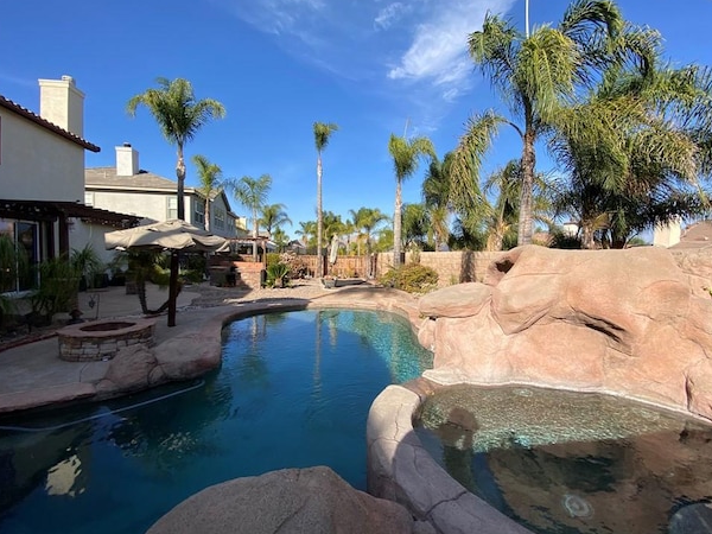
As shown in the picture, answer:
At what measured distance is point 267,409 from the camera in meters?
5.42

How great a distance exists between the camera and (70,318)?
352 inches

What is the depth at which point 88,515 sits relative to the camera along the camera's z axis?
131 inches

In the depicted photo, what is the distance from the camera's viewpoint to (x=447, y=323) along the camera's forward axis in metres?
6.85

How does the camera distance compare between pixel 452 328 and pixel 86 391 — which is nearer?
pixel 86 391

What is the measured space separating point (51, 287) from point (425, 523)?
9197 millimetres

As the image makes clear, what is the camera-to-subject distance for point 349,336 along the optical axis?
32.5 feet

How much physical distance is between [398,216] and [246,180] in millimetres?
15793

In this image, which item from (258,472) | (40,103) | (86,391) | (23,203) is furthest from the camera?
(40,103)

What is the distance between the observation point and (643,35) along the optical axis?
9.14 m

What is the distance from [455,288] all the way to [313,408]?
361 centimetres

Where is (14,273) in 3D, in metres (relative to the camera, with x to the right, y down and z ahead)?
(-6.85, 0.13, 7.14)

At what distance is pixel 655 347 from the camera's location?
5509 mm

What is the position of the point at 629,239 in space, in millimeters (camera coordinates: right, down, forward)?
(10622, -1078, 13690)

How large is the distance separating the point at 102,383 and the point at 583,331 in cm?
772

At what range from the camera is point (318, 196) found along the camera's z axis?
2439 centimetres

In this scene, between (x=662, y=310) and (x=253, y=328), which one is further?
(x=253, y=328)

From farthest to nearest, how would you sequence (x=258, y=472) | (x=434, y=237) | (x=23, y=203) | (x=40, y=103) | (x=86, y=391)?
1. (x=434, y=237)
2. (x=40, y=103)
3. (x=23, y=203)
4. (x=86, y=391)
5. (x=258, y=472)

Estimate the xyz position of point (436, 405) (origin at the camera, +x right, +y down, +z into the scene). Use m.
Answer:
(1.21, 2.09, 5.34)

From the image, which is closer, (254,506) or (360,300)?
(254,506)

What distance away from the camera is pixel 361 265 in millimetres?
27093

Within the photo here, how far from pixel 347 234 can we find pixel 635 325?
38.7m

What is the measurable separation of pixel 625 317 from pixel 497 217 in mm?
14614
